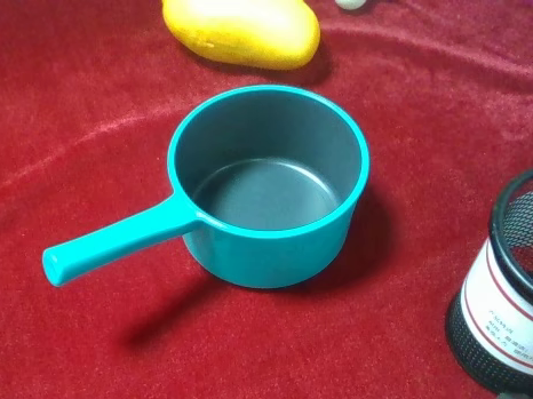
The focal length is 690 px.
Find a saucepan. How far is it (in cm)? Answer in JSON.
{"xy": [270, 189], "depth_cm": 45.4}
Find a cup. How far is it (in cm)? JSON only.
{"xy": [499, 310], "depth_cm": 33.9}
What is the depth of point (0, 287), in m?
0.432
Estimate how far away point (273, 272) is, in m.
0.402
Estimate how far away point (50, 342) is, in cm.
41.0
